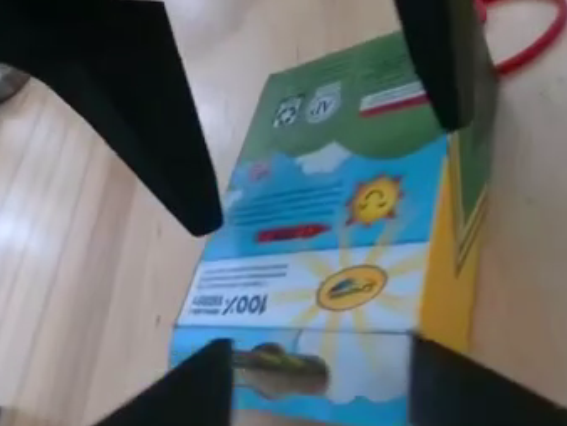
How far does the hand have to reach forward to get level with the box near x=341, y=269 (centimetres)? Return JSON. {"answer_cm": 1.3}
